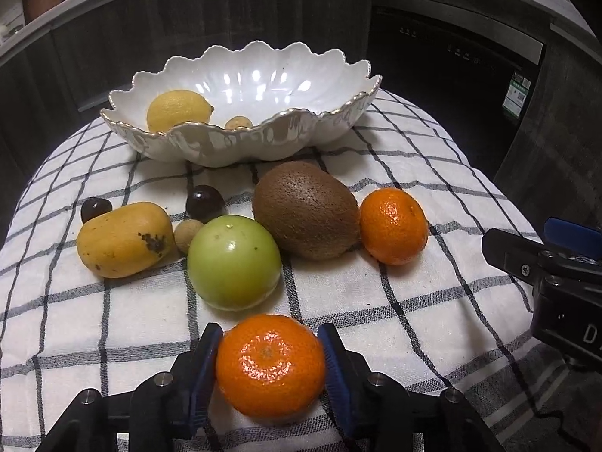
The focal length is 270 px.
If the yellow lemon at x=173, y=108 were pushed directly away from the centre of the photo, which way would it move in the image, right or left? left
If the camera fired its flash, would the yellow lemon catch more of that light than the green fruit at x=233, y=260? no
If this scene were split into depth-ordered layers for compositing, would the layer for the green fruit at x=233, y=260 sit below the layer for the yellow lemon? no
